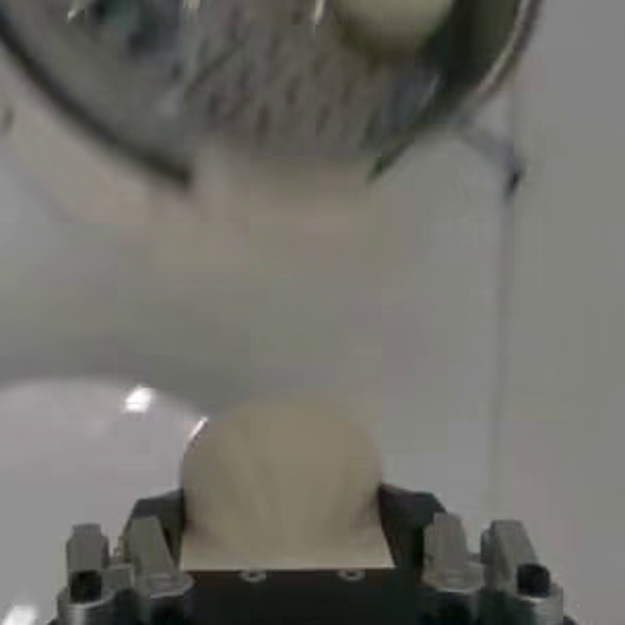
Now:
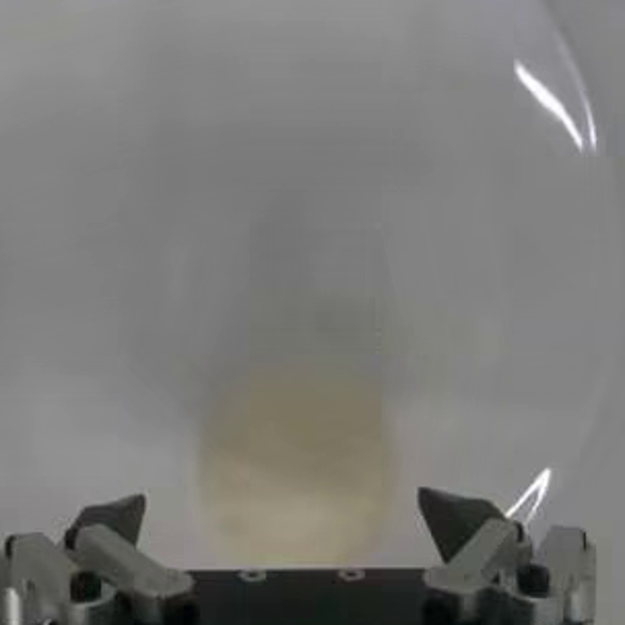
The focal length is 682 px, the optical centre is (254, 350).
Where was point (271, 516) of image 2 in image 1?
out of view
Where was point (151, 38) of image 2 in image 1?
[19, 482]
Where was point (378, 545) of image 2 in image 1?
out of view
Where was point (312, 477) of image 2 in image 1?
out of view
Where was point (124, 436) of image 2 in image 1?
out of view
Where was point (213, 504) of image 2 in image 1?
out of view
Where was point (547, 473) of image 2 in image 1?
out of view
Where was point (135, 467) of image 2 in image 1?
out of view
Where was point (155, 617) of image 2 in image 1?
on the gripper
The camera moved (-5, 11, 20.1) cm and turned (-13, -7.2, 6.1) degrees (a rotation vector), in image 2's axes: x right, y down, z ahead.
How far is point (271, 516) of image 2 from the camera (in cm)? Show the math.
Same point in image 1: out of view, so can't triangulate
Depth by eye: about 28.1 cm
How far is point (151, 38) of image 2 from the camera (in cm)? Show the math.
Same point in image 1: (19, 482)
Lens distortion: small
Without the rotation = (19, 482) rotated by (13, 7.2, -6.1) degrees = (122, 342)
Shift in y = 342 - 38 = 304 px
Pixels from centre = 342 - 350 = -8 px
Depth = (focal length * move down - pixels from centre * move ahead) / shift = (682 * 11 - (-8) * 20.1) / 304 = (7502 - (-160.8)) / 304 = 7662.8 / 304 = 25.2 cm
